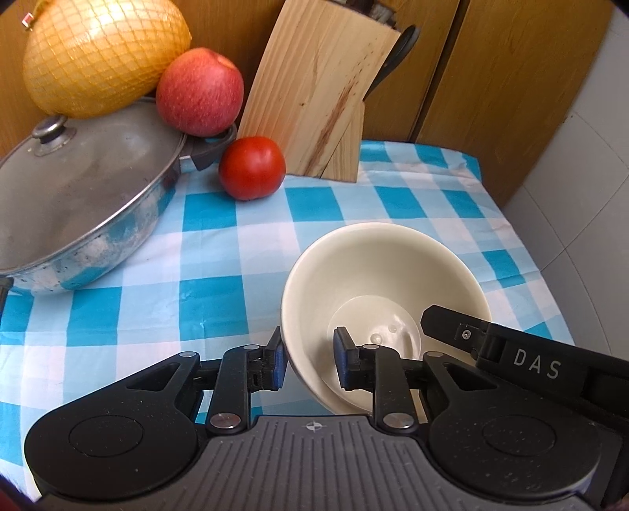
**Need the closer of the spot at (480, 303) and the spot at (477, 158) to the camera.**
The spot at (480, 303)

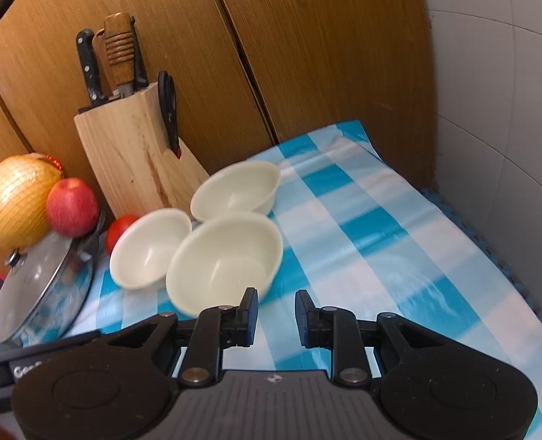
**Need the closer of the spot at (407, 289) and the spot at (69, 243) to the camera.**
The spot at (407, 289)

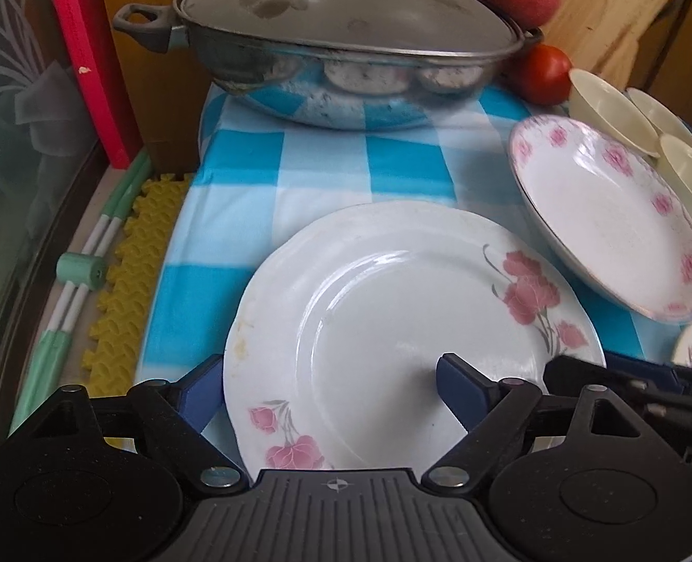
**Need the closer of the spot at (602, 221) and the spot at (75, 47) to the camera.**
The spot at (602, 221)

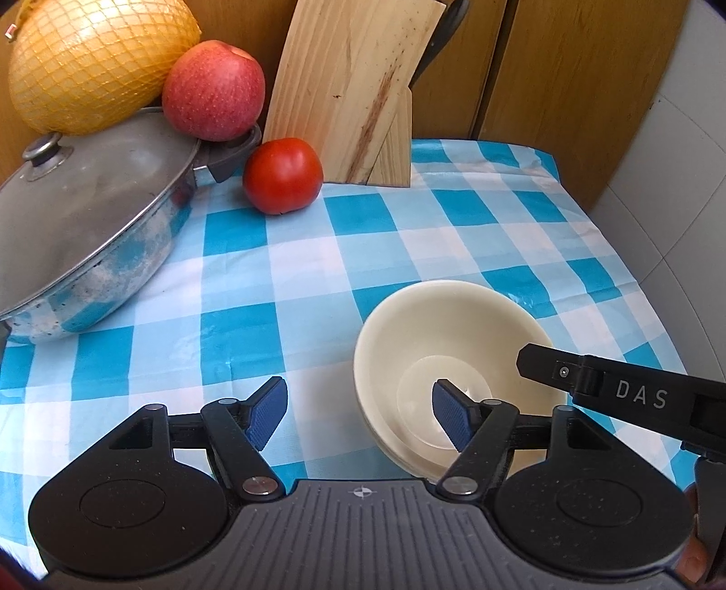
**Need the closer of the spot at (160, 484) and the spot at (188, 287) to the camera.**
The spot at (160, 484)

